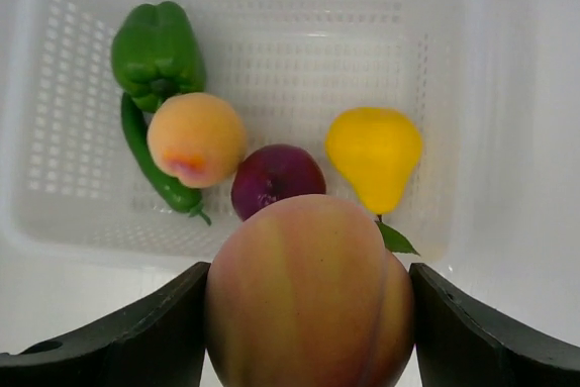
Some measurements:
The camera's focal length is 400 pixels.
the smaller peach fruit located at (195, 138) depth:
301 mm
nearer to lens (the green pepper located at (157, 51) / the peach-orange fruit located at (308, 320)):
The peach-orange fruit
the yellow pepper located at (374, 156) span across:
69 mm
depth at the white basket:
298 mm
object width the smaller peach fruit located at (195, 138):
75 mm
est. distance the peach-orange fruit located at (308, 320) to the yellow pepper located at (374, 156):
215 mm
